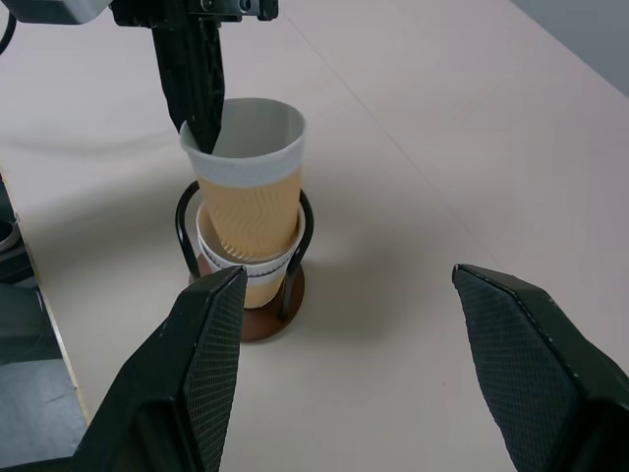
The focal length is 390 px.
Q1. Range to point x=324, y=363 (mm)?
A1. 336mm.

Q2. As seen in the photo, which lies farther from the camera: point x=560, y=43 or point x=112, y=176?
A2. Point x=560, y=43.

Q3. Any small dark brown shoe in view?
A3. No.

Q4. At which pixel can you see a paper cup, and how far away, in mm?
A4. x=263, y=291, 297mm

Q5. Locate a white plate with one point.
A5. I can't tell, because I don't see any white plate.

